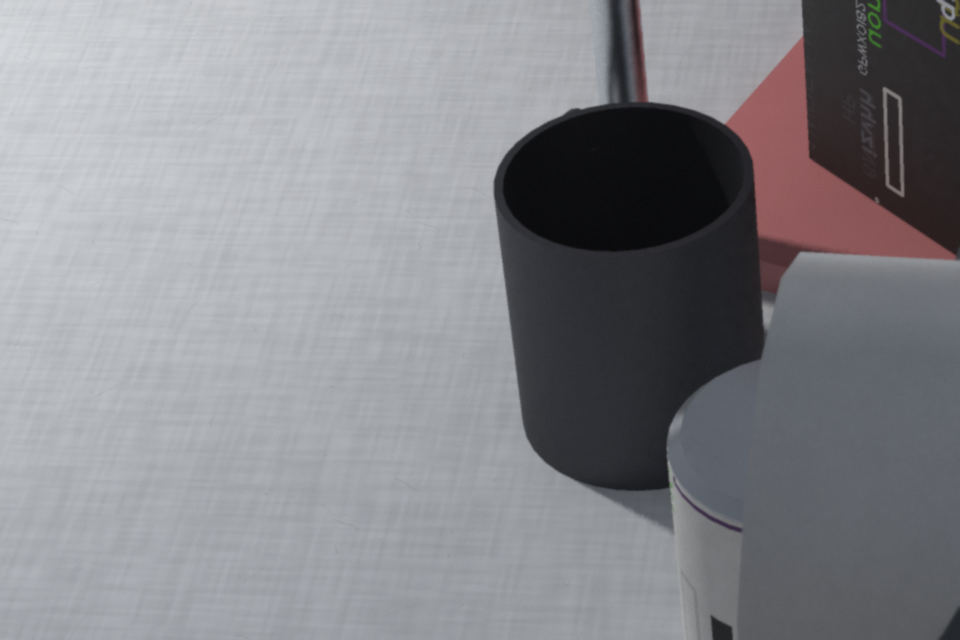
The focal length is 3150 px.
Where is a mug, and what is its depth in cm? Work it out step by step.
Location: (625, 308)
Edges: (617, 103), (649, 489)
Span in the image = √((649 - 617)² + (489 - 103)²) = 387 px
True span ≈ 12.8 cm
Distance from the camera = focal length · true span / span in the image = 3150 · 12.8 / 387 = 104.2 cm
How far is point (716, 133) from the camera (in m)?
1.03
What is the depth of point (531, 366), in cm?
103.5
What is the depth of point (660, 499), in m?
1.04
